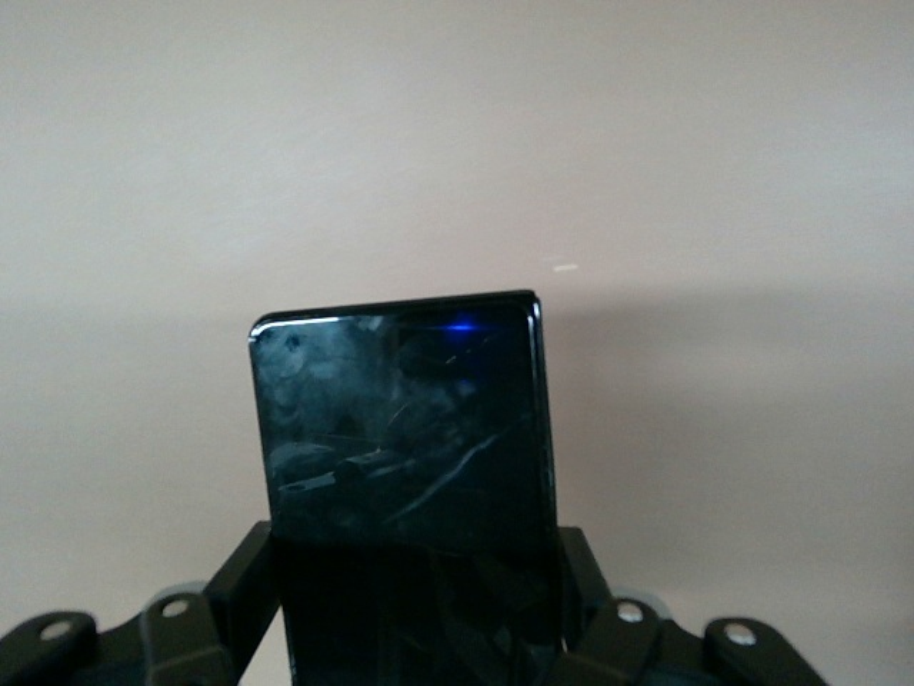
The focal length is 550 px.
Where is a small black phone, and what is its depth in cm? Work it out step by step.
Pixel: (404, 410)
Endpoints: (271, 508), (553, 485)
Size in the image = √((553 - 271)² + (508 - 485)²) = 283 px
Real size ≈ 7.4 cm
Distance = focal length · real size / size in the image = 550 · 7.4 / 283 = 14.4 cm
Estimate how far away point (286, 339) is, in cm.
14.1
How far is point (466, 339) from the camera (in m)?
0.135
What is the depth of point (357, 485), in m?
0.142
